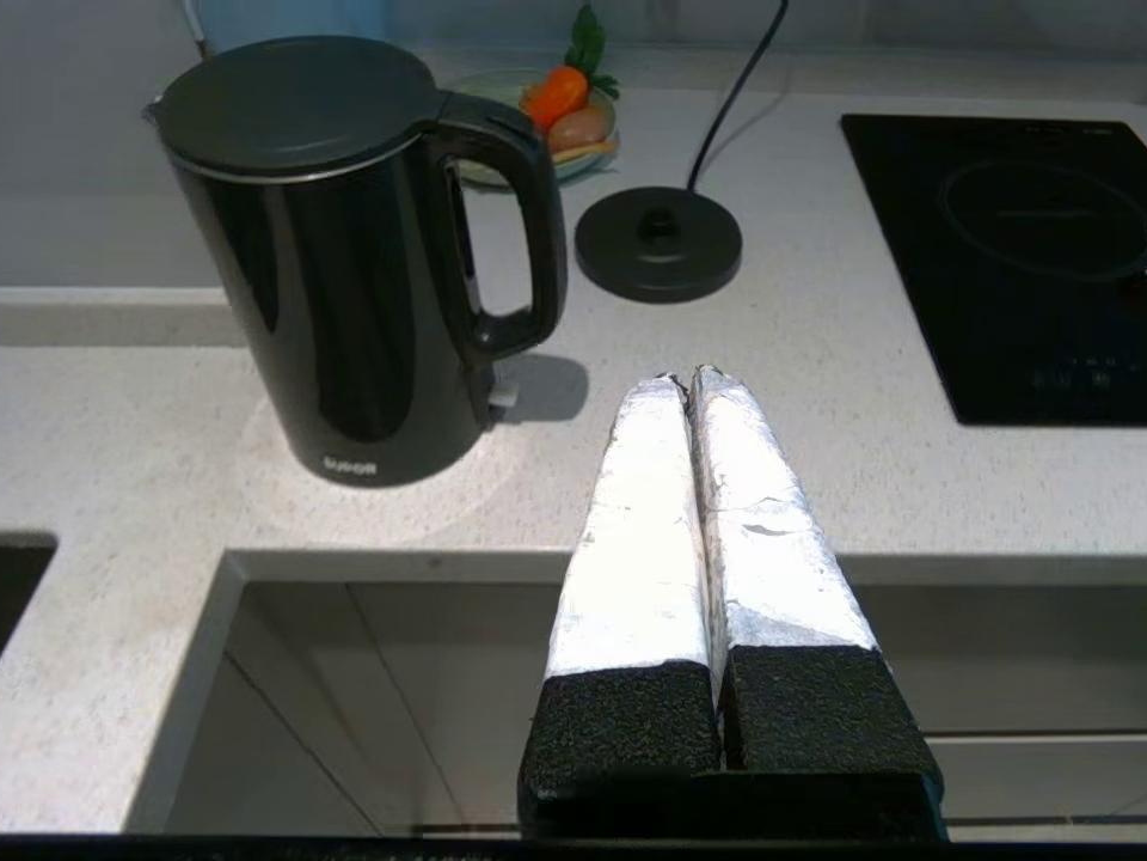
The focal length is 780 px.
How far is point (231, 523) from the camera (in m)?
0.479
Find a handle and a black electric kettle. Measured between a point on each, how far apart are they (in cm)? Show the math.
Handle: pixel (484, 133), depth ≈ 35.7 cm
Black electric kettle: pixel (313, 133), depth ≈ 33.9 cm
Offset across the image ≈ 7.3 cm
Depth offset = 35.7 - 33.9 = 1.8 cm
Total distance = √(offset across the image² + depth offset²) = √(7.3² + 1.8²) = 7.5 cm
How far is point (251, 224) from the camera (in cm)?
34.3
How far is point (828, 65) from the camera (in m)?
0.834
